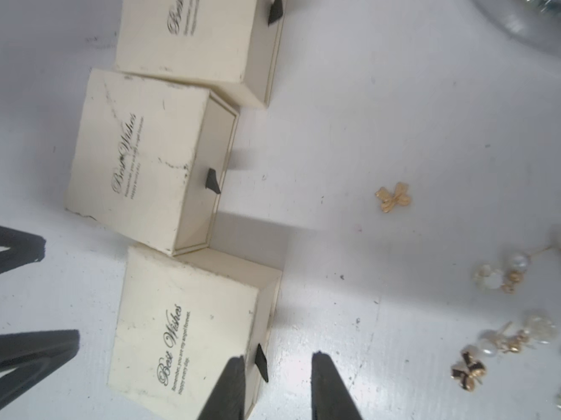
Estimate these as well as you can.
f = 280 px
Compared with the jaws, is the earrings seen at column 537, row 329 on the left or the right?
From what I can see, right.
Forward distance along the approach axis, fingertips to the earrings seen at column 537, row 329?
I'd say 1.1 in.
